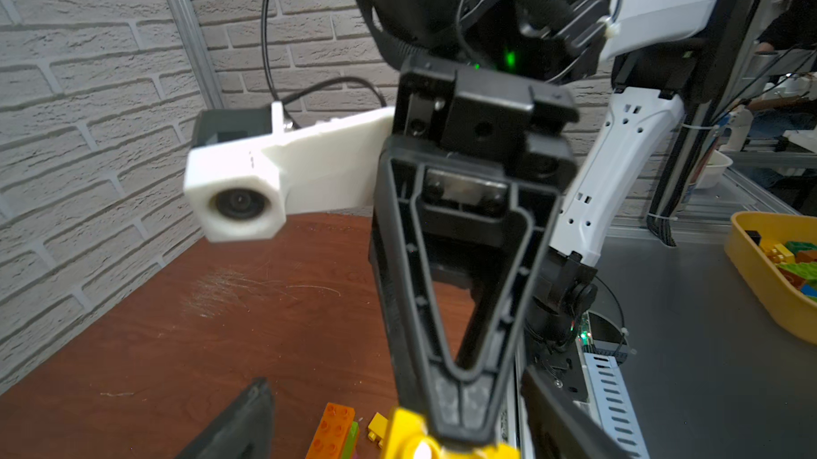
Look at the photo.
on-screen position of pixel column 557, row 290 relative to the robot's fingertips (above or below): Above.
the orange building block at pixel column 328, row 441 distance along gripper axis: 11.2 centimeters.
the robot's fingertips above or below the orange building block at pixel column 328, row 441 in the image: Above.
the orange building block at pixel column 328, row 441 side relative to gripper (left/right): Left.
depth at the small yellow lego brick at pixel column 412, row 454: 7.0 centimeters.
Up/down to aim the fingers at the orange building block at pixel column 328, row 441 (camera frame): Down.
